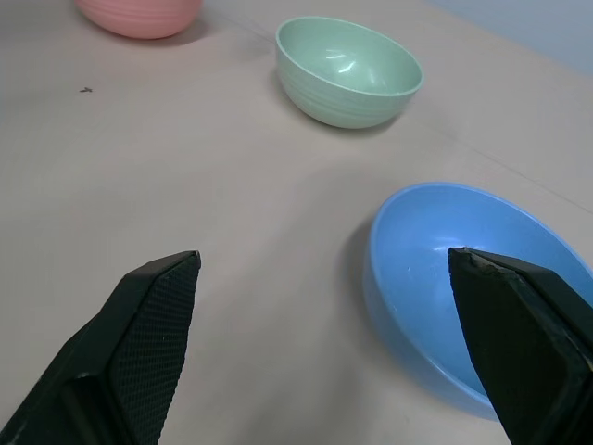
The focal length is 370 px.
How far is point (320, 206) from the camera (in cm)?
26.1
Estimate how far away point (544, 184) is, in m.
0.349
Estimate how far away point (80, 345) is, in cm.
6.1
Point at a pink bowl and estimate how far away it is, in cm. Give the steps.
Position in the image: (136, 19)
Edges: (89, 19), (194, 19)
Size in the image = 194 − 89 = 105 px
Actual size ≈ 9.1 cm
Depth = focal length × actual size / size in the image = 370 × 9.1 / 105 = 32.1 cm
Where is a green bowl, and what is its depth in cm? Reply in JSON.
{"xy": [345, 73], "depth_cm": 36.1}
